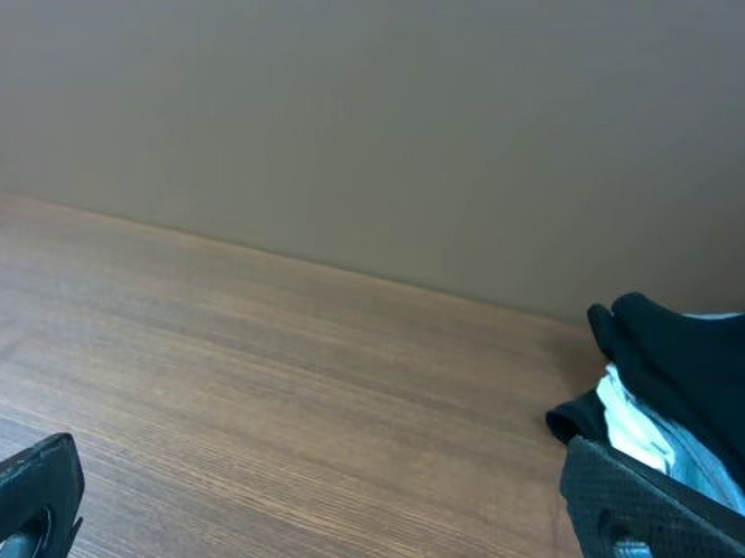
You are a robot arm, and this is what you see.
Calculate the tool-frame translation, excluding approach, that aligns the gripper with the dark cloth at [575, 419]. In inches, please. right: 7.5 in and down: 7.8 in
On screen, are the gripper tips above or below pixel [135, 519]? above
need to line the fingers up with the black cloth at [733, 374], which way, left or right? right
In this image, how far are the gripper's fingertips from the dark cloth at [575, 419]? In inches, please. 14.6 in
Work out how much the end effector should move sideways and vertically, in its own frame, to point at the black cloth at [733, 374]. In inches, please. right: 12.4 in and down: 6.4 in
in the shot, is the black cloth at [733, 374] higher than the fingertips yes
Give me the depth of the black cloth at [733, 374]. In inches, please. 15.5 in
